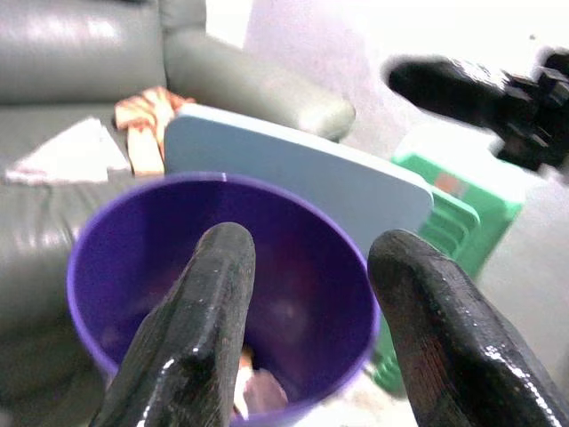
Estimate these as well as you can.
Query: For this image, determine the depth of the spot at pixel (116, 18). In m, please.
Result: About 0.873 meters
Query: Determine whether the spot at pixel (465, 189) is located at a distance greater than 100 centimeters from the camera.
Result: No
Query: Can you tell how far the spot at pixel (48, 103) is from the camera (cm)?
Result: About 82.0 centimeters
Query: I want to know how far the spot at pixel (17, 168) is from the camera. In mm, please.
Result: About 585 millimeters
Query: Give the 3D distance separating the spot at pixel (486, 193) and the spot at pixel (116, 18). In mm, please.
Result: About 932 millimeters
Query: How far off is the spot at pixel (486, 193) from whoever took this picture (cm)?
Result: About 69.6 centimeters
